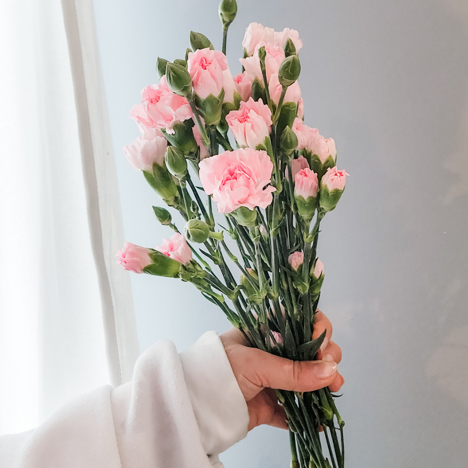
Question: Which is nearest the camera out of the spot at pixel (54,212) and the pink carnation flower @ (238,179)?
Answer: pink carnation flower @ (238,179)

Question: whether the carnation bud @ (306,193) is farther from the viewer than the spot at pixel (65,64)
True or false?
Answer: false

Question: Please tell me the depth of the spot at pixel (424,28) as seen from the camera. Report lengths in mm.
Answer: 696

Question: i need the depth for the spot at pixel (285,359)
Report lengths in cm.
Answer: 57.3

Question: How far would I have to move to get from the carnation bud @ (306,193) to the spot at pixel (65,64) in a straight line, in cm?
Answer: 36.8

